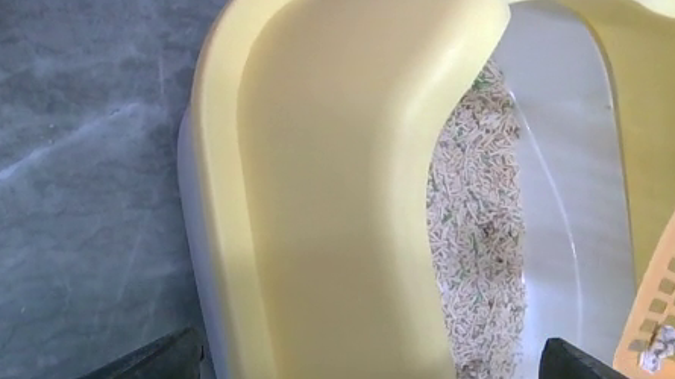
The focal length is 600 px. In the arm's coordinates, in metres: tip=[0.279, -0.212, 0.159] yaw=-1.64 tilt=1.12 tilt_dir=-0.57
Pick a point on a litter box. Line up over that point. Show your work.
Litter box: at (339, 64)
Going straight down, the gripper lands at: (245, 333)
Gap right in the image: about 0.004 m
Gap up in the image: about 0.078 m
Image right, in the arm's axes = (cos(yaw), sin(yaw)) = (cos(-1.64), sin(-1.64)) = (-0.069, -0.998)
Image up, in the arm's axes = (-sin(yaw), cos(yaw)) = (0.998, -0.069)
Move = gap right * image right + gap up * image up = 0.004 * (-0.069, -0.998) + 0.078 * (0.998, -0.069) = (0.078, -0.009) m
Goal = tip + move = (0.279, -0.212) + (0.078, -0.009) = (0.357, -0.221) m
Length of the move = sqrt(0.078^2 + (-0.009)^2) = 0.079 m
Lined up already (within 0.02 m)? 0.079 >= 0.02, so no
